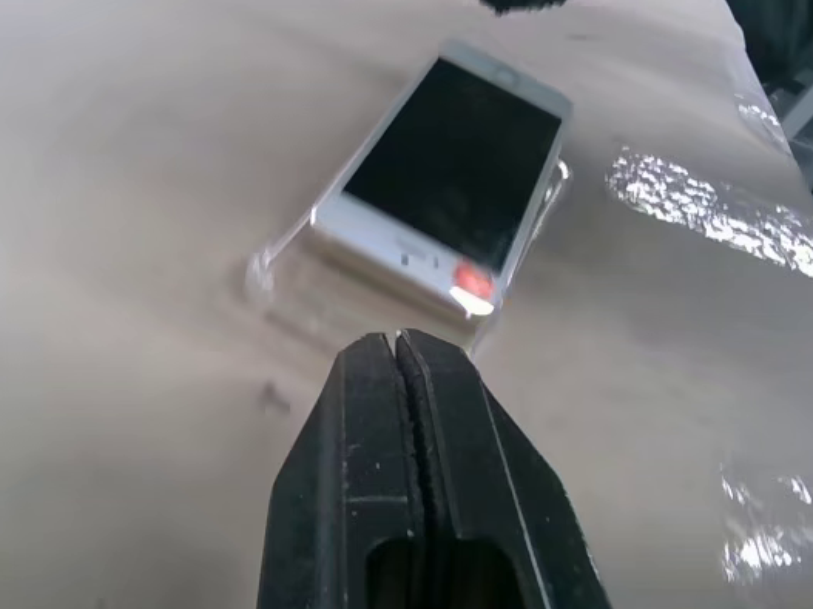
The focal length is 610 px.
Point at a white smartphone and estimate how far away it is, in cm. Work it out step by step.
Position in the image: (437, 199)
Opposite edges: (375, 128), (535, 217)
Span in the image = √((535 − 375)² + (217 − 128)²) = 183 px
Physical span ≈ 5.6 cm
Distance = focal length × physical span / span in the image = 610 × 5.6 / 183 = 18.7 cm
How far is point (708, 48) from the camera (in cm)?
35.9
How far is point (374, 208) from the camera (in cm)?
16.8
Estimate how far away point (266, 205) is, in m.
0.176
